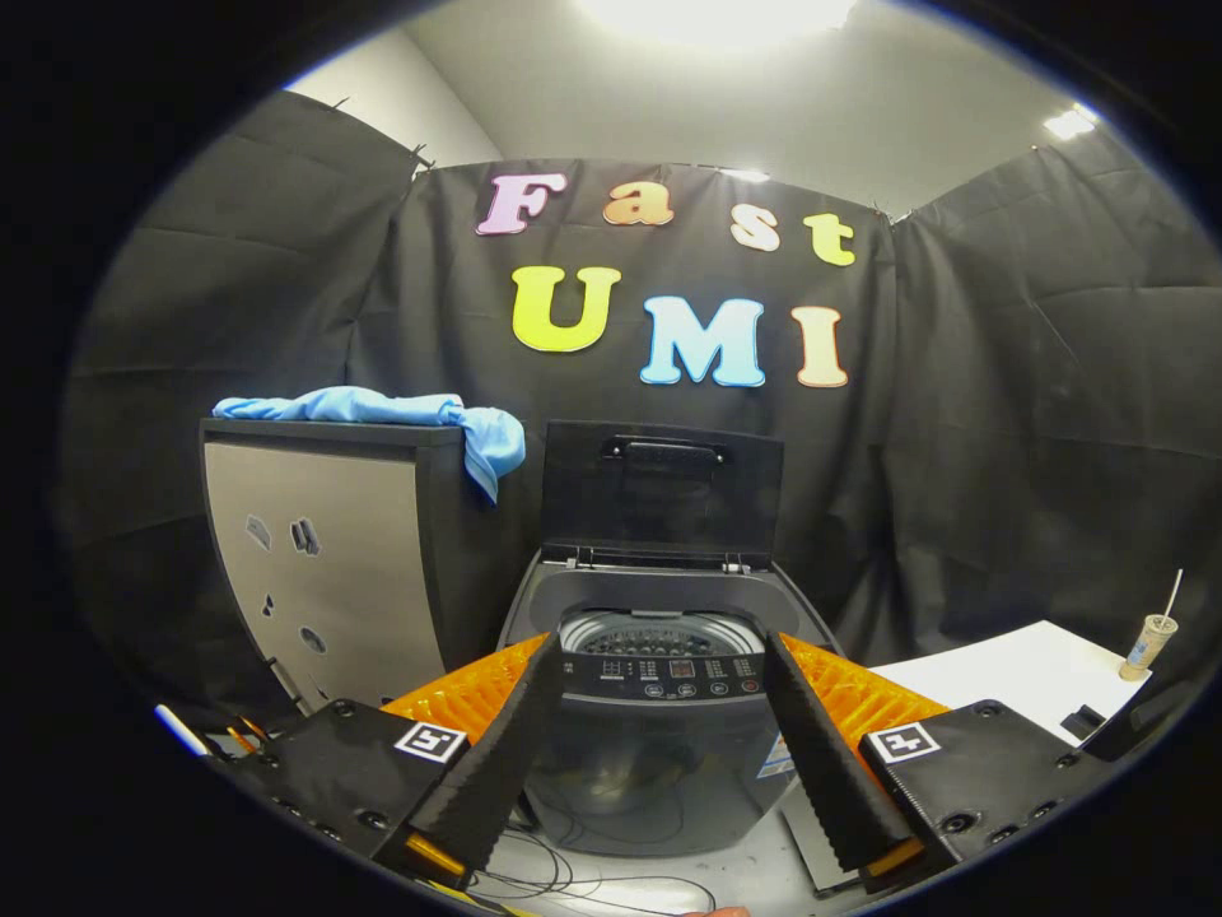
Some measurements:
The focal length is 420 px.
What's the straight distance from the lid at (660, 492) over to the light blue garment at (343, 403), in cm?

Best guess: 43.9 centimeters.

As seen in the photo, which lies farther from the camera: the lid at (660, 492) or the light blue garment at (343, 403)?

I'd go with the lid.

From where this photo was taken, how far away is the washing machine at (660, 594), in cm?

Maybe 58.9 centimeters.

